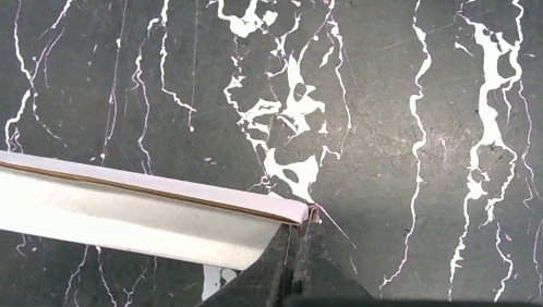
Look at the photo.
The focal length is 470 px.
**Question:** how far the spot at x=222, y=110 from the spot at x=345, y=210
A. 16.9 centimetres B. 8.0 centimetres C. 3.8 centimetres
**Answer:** B

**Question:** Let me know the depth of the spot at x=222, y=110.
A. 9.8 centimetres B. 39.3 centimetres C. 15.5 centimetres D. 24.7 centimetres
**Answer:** D

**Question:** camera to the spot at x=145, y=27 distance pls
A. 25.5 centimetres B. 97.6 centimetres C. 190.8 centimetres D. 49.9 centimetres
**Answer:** A

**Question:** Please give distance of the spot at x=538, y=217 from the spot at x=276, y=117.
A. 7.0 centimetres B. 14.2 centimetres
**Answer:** B

